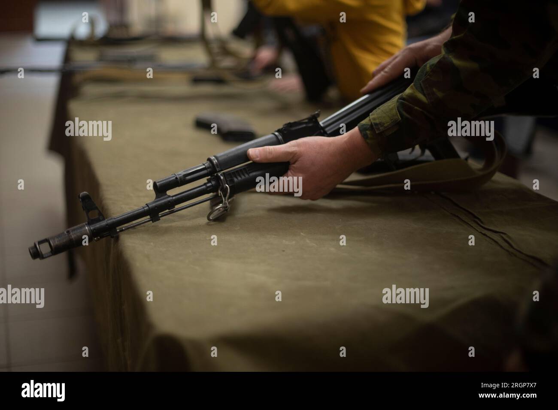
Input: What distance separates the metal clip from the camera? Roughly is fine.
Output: 108 centimeters
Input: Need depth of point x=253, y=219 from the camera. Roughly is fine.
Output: 108 centimeters
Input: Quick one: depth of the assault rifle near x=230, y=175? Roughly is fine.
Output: 109 centimeters
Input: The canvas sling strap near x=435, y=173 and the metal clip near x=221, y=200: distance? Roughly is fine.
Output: 31 centimeters
